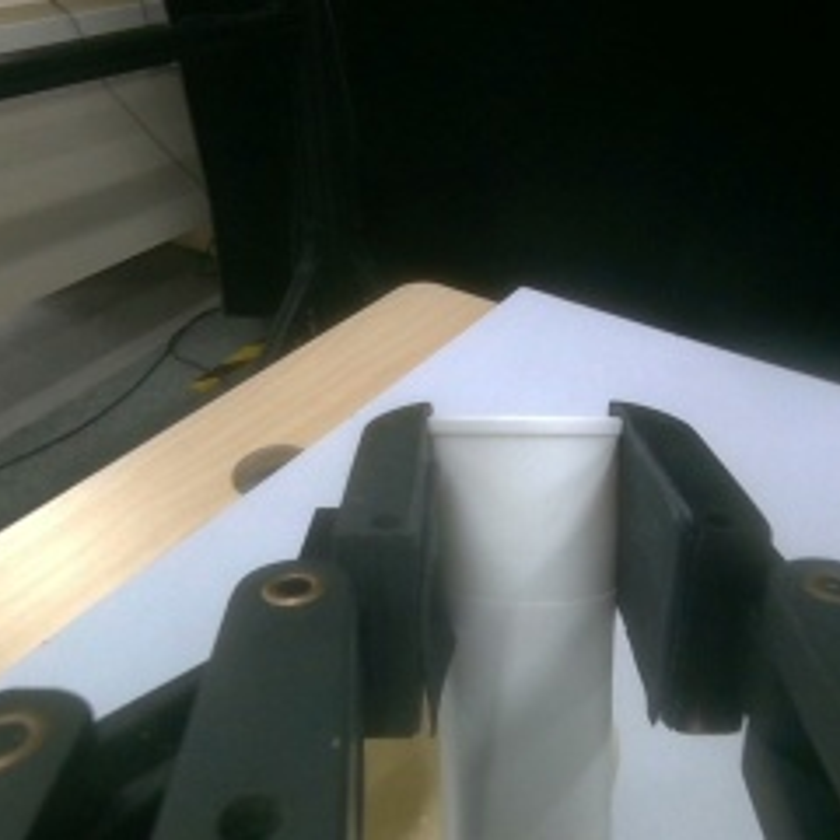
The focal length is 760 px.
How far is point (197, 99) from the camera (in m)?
1.393
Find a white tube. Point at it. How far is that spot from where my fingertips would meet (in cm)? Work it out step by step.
Where the fingertips would meet: pixel (513, 470), depth ~ 11.4 cm
White tube: pixel (526, 488), depth ~ 9.3 cm
Ahead = object depth - fingertip depth = 9.3 - 11.4 = -2.1 cm
Right of the fingertips ~ 0.0 cm
Down from the fingertips ~ 0.1 cm
Straight-line distance = sqrt(ahead**2 + right**2 + down**2) = sqrt((-2.1)**2 + 0.0**2 + 0.1**2) = 2.1 cm
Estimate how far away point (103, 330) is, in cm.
184.6
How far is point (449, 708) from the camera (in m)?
0.096
